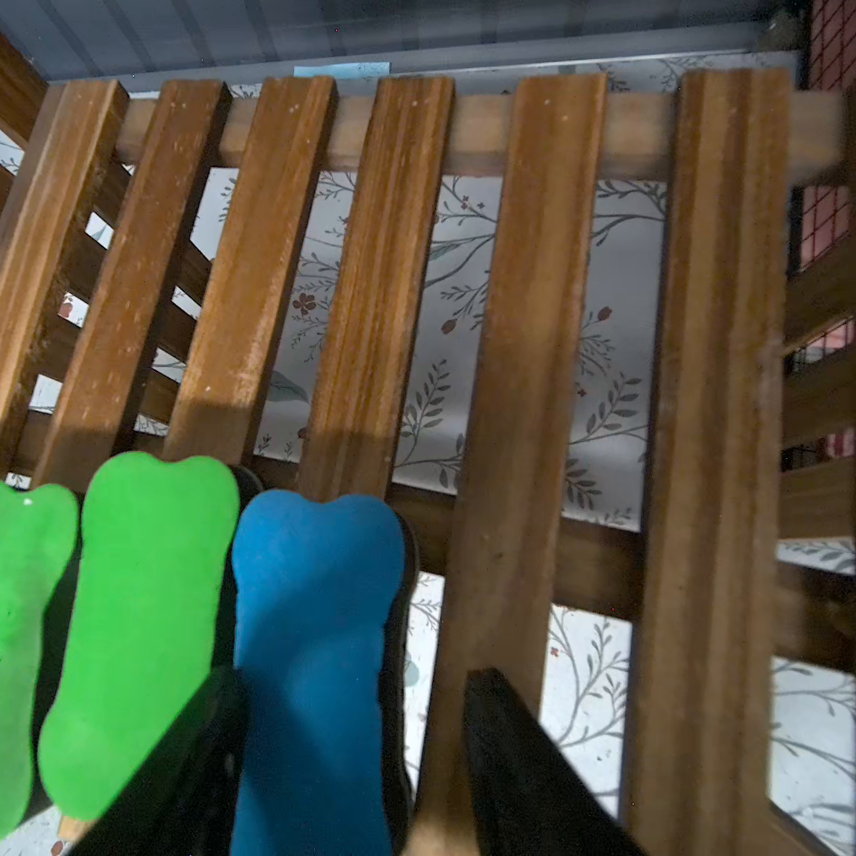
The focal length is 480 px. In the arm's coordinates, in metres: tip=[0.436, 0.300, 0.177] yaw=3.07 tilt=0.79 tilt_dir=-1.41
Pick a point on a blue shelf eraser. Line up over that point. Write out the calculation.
Blue shelf eraser: pixel (314, 593)
Spot straight below the gripper: (362, 693)
Gap right in the image: about -0.009 m
Gap up in the image: about 0.017 m
Image right, in the arm's axes = (cos(yaw), sin(yaw)) = (cos(3.07), sin(3.07)) = (-0.997, 0.072)
Image up, in the arm's axes = (-sin(yaw), cos(yaw)) = (-0.072, -0.997)
Move = gap right * image right + gap up * image up = -0.009 * (-0.997, 0.072) + 0.017 * (-0.072, -0.997) = (0.008, -0.018) m
Target = tip + move = (0.436, 0.300) + (0.008, -0.018) = (0.444, 0.282) m
Length of the move = sqrt(0.008^2 + (-0.018)^2) = 0.01970 m
Lined up before the move (within 0.02 m)? 0.01970 < 0.02, so yes
